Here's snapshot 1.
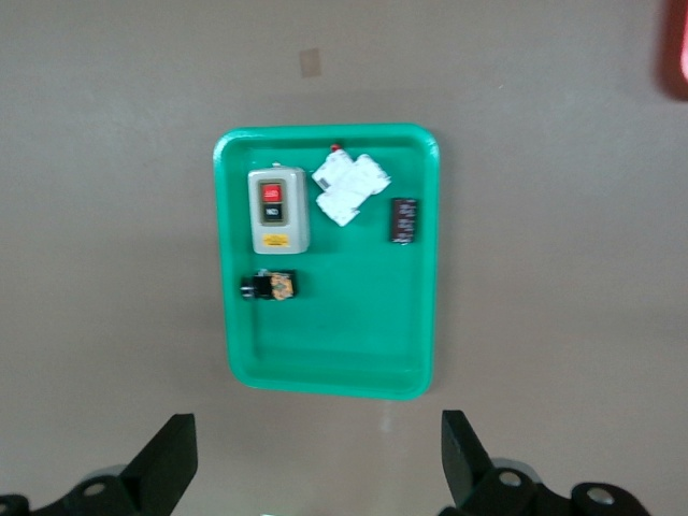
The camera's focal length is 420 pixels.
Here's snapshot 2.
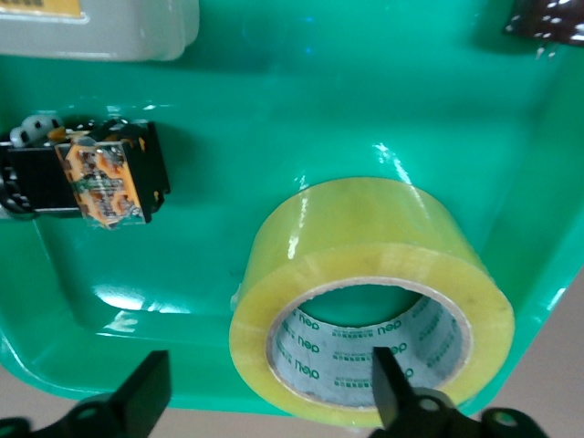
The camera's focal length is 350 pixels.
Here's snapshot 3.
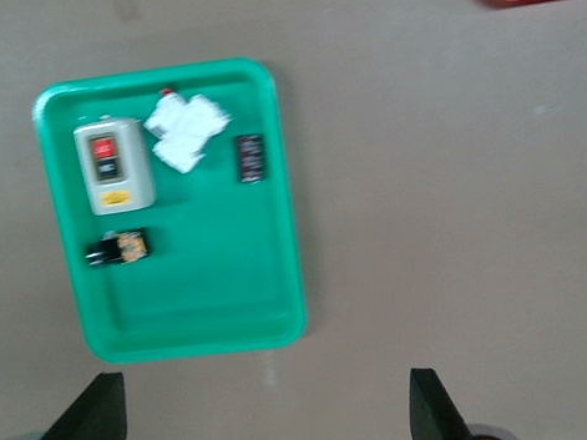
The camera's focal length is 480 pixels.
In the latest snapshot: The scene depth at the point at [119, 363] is 62 cm.
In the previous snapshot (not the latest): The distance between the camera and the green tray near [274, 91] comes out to 13 cm.
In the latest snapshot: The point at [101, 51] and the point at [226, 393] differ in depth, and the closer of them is the point at [101, 51].
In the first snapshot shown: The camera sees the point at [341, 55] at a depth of 47 cm.
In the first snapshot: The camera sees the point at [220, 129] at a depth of 51 cm.
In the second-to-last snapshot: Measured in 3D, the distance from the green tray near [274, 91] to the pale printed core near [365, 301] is 12 cm.
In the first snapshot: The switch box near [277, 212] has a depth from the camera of 47 cm.
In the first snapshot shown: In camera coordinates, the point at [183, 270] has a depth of 56 cm.
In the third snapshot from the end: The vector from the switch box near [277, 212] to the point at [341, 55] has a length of 19 cm.
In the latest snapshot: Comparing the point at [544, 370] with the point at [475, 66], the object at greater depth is the point at [544, 370].
